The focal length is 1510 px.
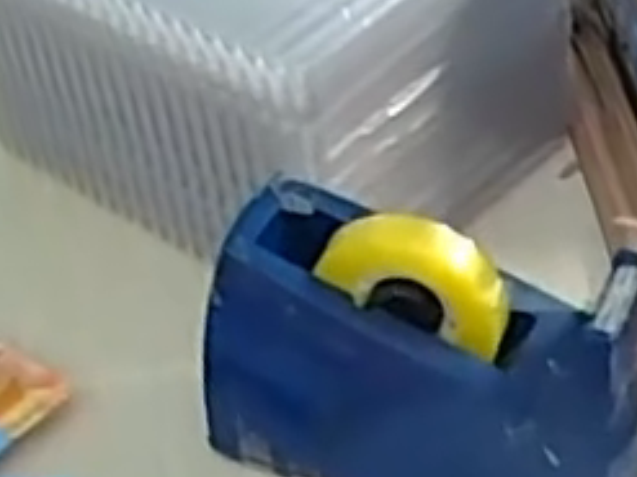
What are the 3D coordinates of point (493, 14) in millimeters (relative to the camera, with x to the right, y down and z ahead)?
(64, -81, 545)

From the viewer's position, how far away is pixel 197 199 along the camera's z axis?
0.556m

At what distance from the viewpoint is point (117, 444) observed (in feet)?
1.676

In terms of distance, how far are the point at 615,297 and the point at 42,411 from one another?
0.204m

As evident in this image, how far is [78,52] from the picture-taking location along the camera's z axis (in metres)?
0.554

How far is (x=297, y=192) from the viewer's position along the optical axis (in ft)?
1.554

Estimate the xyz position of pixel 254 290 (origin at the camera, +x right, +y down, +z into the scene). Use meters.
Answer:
(-0.019, 0.016, 0.456)

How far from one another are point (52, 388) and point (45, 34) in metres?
0.134

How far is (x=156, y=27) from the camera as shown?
50.6 centimetres

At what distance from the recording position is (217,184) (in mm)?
535

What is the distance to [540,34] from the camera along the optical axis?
57.5 cm

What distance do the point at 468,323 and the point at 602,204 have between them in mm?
147

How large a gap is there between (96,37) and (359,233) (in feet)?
0.487

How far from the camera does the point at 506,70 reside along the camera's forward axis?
56.7 centimetres

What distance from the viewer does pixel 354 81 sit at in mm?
496

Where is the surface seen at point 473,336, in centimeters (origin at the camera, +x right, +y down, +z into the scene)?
(4.6, 2.9, 44.8)

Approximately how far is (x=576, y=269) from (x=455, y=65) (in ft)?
0.309
